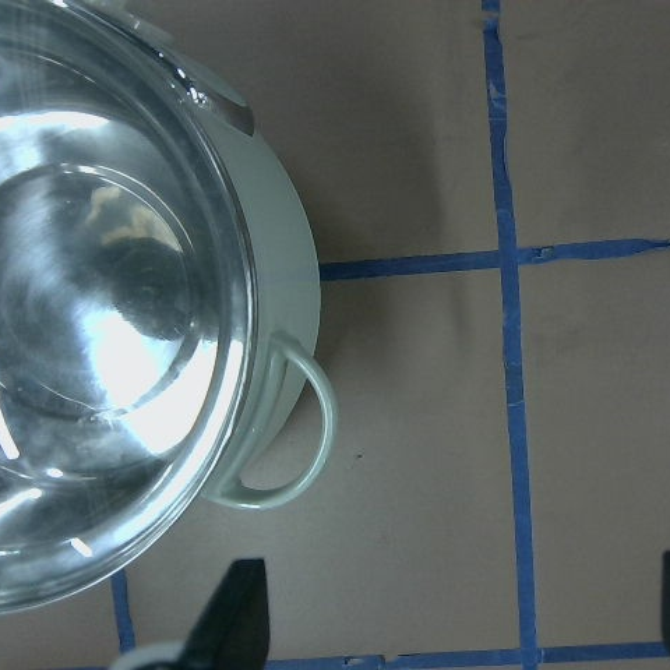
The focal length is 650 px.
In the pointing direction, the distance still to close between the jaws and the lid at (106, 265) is 17.5 centimeters.
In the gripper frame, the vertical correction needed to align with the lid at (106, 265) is 7.8 centimeters up.
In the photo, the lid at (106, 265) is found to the left of the gripper.
